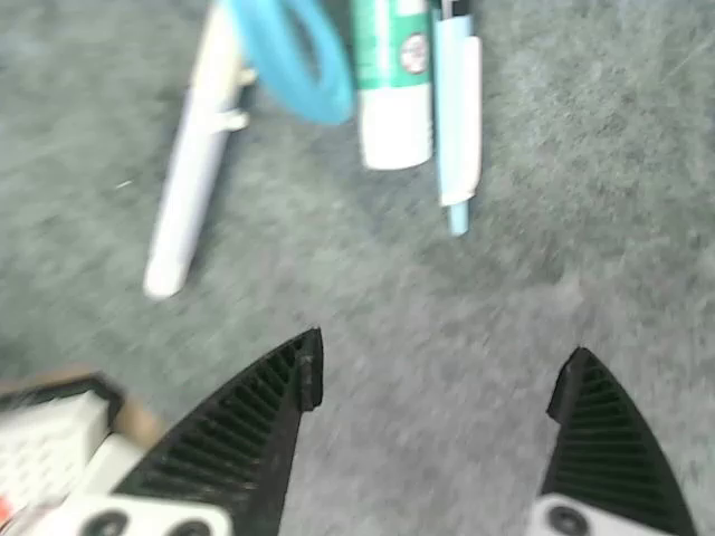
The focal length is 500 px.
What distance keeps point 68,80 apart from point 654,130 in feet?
0.60

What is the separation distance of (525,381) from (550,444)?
35mm

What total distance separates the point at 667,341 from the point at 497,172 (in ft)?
0.31

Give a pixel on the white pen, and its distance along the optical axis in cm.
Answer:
(196, 179), 16.1 cm

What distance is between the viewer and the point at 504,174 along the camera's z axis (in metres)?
0.17

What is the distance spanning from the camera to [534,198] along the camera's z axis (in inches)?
6.67

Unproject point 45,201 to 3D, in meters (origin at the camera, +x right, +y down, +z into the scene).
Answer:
(-0.111, -0.023, 0.174)

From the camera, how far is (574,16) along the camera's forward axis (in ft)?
0.48

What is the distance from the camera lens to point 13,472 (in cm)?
20.7

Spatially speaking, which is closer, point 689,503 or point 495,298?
point 495,298

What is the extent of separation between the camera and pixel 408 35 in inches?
5.40

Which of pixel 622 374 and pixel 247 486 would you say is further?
pixel 622 374

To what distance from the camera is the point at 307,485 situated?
0.23 metres

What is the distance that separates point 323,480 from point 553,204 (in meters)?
0.15

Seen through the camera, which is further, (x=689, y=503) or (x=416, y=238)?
(x=689, y=503)

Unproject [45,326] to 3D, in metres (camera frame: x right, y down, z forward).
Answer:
(-0.125, 0.023, 0.196)

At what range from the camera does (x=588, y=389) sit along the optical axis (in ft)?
0.35

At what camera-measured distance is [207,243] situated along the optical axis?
180 millimetres
